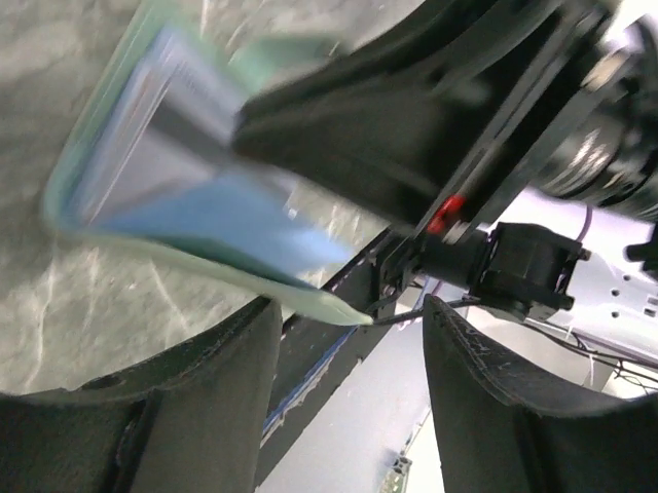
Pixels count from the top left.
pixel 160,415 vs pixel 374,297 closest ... pixel 160,415
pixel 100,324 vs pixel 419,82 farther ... pixel 100,324
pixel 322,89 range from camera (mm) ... 168
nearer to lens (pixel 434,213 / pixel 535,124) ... pixel 535,124
